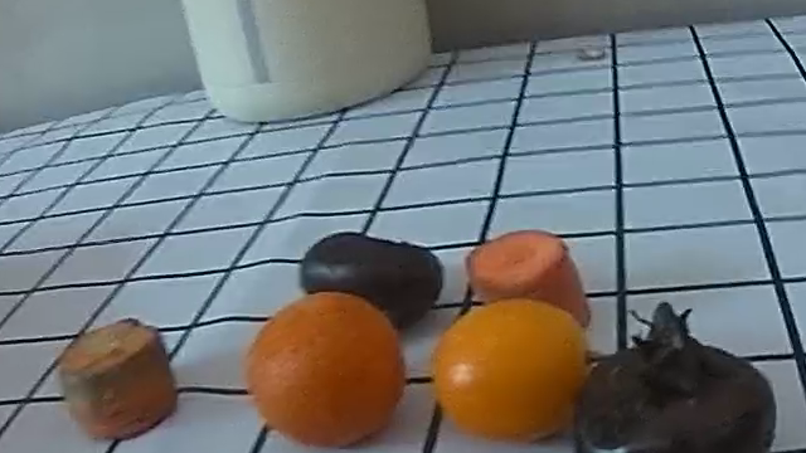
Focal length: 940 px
**Counting the dark wrinkled fruit at [675, 423] and the orange fruit at [325, 371], how many lie further left in the image than the orange fruit at [325, 371]: none or one?**
none

**If this photo were rotated 90 degrees clockwise, would the dark wrinkled fruit at [675, 423] end up nearer the bottom or top?**
bottom

